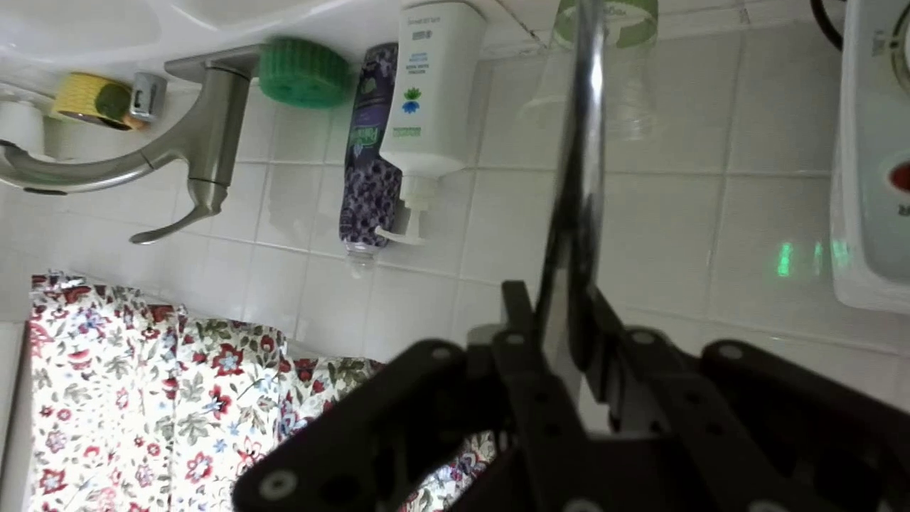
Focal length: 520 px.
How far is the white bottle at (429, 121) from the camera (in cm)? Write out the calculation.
Real size ≈ 6.6 cm
Endpoints: (389, 116), (466, 127)
Apparent size = √((466 − 389)² + (127 − 116)²) = 78 px
Distance = focal length × real size ÷ apparent size = 520 × 6.6 ÷ 78 = 44.0 cm
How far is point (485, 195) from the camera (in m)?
0.511
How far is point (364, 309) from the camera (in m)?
0.582
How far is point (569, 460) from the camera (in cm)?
7.9
